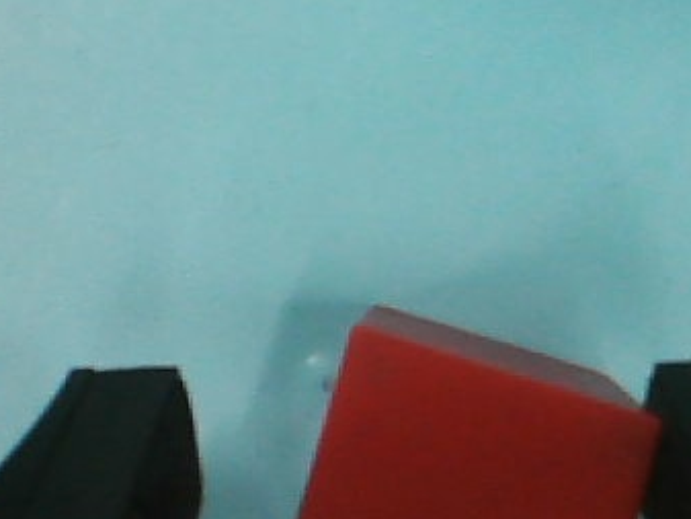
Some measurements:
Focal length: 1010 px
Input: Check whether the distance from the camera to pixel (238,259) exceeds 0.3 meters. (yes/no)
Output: no
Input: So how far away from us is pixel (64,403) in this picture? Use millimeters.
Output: 107 millimeters
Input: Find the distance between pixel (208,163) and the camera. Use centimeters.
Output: 15.9 centimeters
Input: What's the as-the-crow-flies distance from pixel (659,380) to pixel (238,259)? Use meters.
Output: 0.071 meters
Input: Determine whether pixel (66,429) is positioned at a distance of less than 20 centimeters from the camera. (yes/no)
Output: yes
